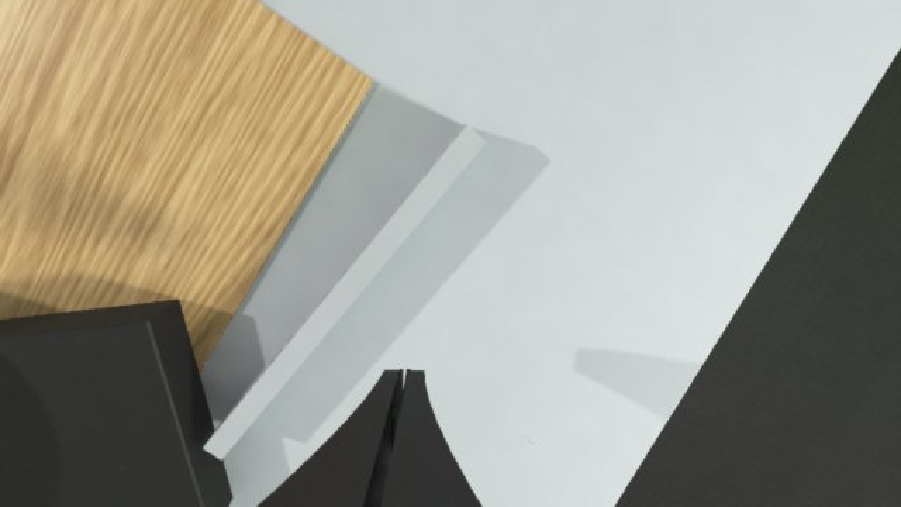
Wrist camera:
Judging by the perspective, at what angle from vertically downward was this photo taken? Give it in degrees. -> 15 deg
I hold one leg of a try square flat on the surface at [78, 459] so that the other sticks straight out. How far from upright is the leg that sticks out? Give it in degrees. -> 0 deg
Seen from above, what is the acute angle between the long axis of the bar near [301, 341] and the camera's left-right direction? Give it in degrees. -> 50 deg
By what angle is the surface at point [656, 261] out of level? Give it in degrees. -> 0 deg
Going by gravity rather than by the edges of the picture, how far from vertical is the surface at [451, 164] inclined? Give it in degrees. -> 90 deg
